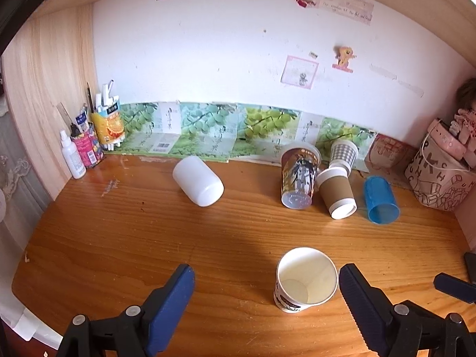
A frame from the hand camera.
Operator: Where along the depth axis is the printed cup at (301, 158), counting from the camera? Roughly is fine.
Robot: It's roughly 15 inches from the lens.
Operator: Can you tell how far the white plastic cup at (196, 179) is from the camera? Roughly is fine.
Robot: I'd estimate 13 inches.
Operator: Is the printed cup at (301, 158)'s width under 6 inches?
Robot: Yes
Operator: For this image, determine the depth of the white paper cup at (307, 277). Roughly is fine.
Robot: The depth is 11 inches.
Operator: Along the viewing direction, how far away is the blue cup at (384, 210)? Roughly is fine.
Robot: Approximately 16 inches.
